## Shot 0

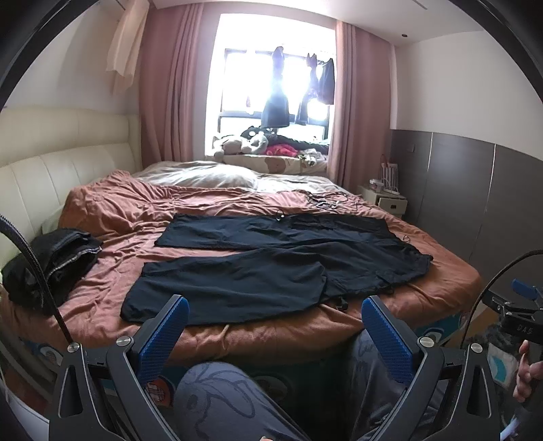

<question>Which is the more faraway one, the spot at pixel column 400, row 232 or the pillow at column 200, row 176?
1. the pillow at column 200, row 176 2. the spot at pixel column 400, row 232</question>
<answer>1. the pillow at column 200, row 176</answer>
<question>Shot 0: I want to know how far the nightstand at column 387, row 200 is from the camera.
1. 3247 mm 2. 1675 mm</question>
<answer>2. 1675 mm</answer>
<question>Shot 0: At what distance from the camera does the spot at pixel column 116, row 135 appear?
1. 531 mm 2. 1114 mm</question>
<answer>2. 1114 mm</answer>
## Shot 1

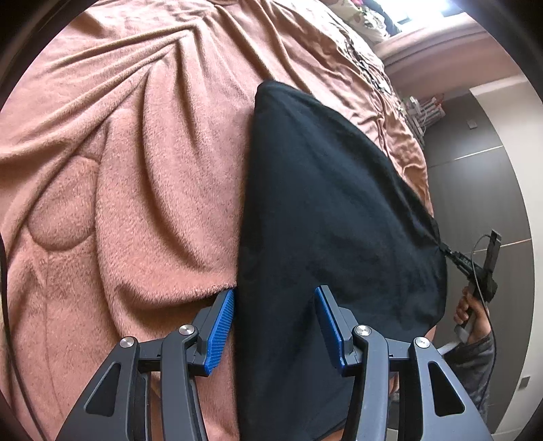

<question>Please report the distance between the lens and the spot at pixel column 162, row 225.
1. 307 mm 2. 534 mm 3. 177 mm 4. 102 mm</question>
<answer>4. 102 mm</answer>
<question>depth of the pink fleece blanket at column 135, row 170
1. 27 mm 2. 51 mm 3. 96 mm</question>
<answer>3. 96 mm</answer>
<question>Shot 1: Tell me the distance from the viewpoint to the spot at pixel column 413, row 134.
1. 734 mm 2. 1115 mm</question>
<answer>2. 1115 mm</answer>
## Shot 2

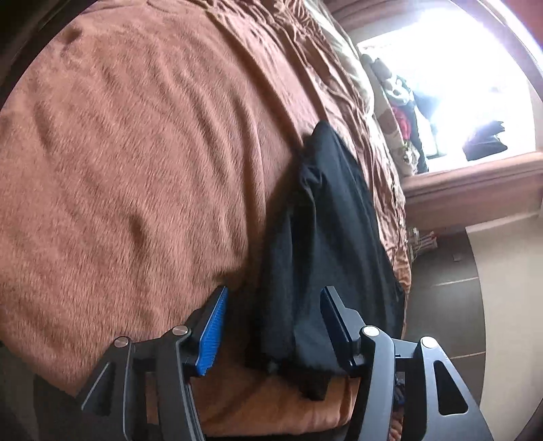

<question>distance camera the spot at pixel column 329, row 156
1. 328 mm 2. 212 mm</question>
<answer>2. 212 mm</answer>
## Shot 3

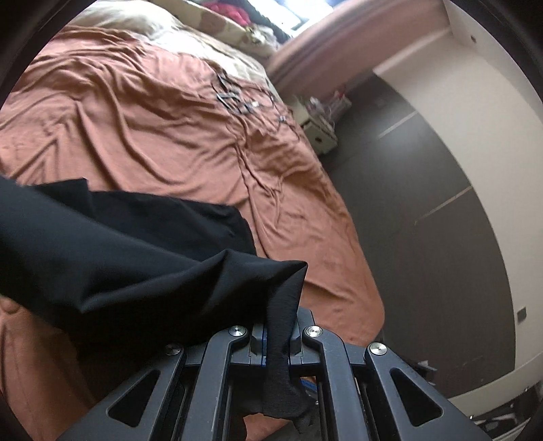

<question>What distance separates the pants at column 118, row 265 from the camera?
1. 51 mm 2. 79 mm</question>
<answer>2. 79 mm</answer>
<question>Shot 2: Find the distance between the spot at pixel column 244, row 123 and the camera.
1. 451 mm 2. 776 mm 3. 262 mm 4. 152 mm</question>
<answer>4. 152 mm</answer>
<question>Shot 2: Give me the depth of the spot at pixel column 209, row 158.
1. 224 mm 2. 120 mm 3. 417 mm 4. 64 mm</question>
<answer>2. 120 mm</answer>
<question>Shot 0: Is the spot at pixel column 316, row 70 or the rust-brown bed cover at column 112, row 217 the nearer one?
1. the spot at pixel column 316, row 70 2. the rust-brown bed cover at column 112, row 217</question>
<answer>2. the rust-brown bed cover at column 112, row 217</answer>
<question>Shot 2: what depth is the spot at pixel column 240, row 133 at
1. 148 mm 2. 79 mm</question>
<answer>1. 148 mm</answer>
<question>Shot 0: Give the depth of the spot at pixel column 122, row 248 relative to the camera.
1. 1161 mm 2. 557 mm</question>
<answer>2. 557 mm</answer>
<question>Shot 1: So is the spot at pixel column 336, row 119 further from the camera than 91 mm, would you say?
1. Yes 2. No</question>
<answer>1. Yes</answer>
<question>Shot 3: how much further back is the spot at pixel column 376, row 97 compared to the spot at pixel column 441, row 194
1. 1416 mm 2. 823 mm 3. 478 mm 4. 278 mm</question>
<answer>4. 278 mm</answer>
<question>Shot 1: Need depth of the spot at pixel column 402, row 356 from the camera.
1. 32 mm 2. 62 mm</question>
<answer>2. 62 mm</answer>
